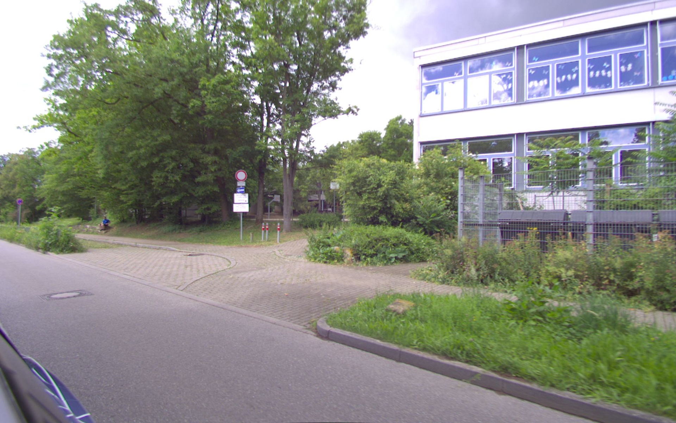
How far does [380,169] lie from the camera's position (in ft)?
40.6

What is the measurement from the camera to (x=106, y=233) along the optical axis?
30.8 m

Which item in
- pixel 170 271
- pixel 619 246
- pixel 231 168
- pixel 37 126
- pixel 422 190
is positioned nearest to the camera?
pixel 619 246

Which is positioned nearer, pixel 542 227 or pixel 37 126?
pixel 542 227

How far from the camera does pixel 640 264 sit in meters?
5.68

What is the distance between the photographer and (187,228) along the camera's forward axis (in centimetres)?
2633

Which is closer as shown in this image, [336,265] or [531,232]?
[531,232]

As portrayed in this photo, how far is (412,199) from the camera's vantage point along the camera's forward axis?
12.5 metres

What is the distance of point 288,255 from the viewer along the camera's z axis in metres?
13.4

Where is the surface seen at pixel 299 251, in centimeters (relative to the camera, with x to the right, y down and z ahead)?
(-137, 163, 1451)

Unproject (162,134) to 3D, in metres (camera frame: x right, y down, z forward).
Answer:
(-10.69, -4.59, 22.05)

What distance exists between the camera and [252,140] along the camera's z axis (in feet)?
87.0

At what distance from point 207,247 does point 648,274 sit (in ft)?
56.1

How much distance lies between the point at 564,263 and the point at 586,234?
3.81 ft

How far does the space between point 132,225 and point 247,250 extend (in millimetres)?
19377

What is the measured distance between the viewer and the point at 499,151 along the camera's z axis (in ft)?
62.9

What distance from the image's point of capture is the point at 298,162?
19922 millimetres

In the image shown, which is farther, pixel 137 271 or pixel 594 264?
pixel 137 271

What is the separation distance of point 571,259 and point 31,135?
35.6 meters

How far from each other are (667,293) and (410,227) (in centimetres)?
718

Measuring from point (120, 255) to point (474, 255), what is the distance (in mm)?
14761

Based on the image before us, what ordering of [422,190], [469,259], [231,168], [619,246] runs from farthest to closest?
1. [231,168]
2. [422,190]
3. [469,259]
4. [619,246]

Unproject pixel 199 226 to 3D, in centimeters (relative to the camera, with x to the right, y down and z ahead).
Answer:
(-1009, 118, 2659)
